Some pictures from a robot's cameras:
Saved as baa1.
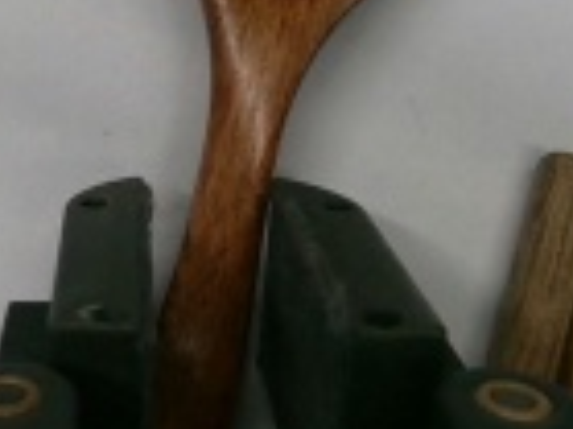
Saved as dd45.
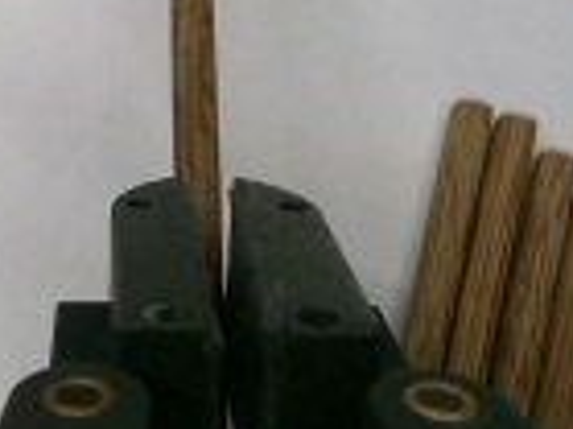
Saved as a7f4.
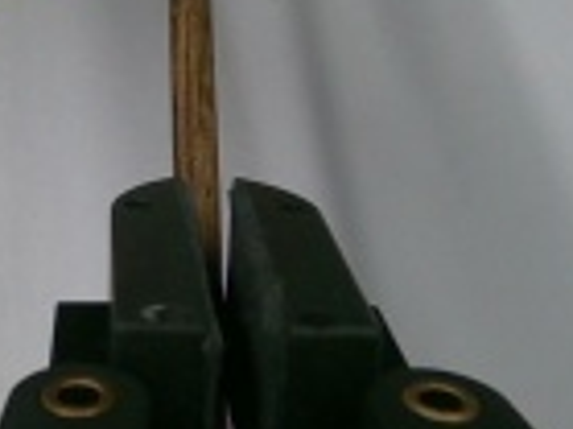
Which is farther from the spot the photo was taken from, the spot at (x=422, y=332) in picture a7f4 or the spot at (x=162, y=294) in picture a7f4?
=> spot at (x=422, y=332) in picture a7f4
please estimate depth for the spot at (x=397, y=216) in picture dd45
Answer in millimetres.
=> 165
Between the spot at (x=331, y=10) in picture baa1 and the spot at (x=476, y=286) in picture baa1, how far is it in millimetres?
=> 41
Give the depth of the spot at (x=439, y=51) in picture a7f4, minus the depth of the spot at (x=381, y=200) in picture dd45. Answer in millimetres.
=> 124
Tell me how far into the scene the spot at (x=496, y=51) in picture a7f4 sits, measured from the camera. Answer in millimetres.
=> 290
